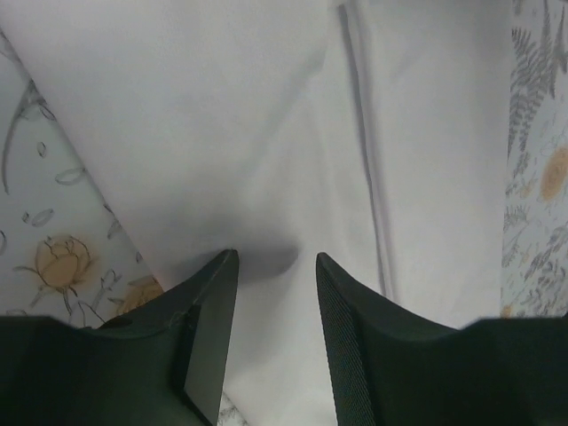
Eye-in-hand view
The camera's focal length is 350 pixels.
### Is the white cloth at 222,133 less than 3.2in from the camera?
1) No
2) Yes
1)

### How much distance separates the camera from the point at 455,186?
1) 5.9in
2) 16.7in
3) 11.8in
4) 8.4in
4)

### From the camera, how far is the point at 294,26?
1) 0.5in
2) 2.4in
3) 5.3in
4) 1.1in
3)

